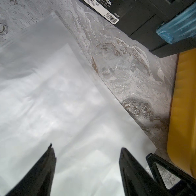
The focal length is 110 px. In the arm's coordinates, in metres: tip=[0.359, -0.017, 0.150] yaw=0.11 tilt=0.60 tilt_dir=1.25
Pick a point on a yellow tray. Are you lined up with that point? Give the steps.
Yellow tray: pixel (184, 101)
Where the gripper would land, going straight down: (69, 124)
Offset right in the image ≈ 0.261 m
Offset up in the image ≈ 0.041 m
Image right, in the arm's axes = (cos(yaw), sin(yaw)) = (cos(0.11), sin(0.11)) = (0.994, 0.110)
Image up, in the arm's axes = (-sin(yaw), cos(yaw)) = (-0.110, 0.994)
Move = offset right × image right + offset up × image up = 0.261 × (0.994, 0.110) + 0.041 × (-0.110, 0.994) = (0.255, 0.069) m
Target = tip + move = (0.359, -0.017) + (0.255, 0.069) = (0.614, 0.052) m
Length of the move = √(0.255² + 0.069²) = 0.264 m
Lined up (within 0.02 m)? 0.264 ≥ 0.02, so no
